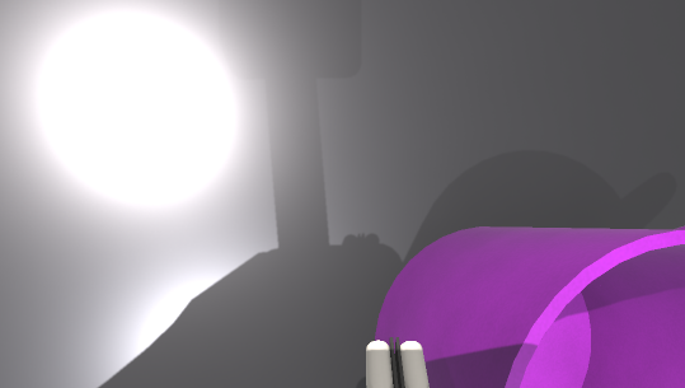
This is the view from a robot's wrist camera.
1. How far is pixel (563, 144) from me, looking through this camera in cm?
Approx. 21.3 centimetres.
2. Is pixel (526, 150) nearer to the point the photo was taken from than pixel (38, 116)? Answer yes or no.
No.
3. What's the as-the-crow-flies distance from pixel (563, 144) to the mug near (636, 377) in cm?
Approx. 9.0 centimetres.
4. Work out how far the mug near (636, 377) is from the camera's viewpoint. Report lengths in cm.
Approx. 18.1 centimetres.
